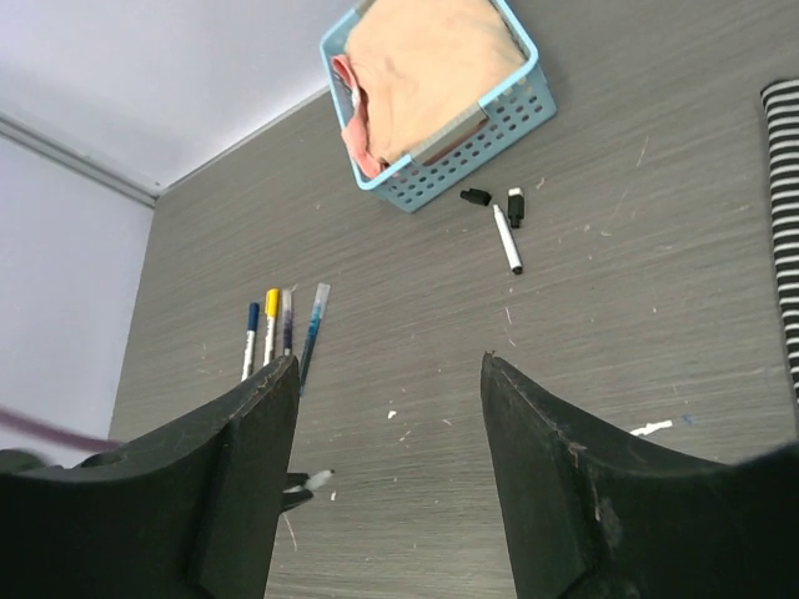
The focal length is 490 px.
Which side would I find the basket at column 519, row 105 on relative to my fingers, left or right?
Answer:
Right, I think.
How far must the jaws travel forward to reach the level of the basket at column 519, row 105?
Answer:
Approx. 36.1 centimeters.
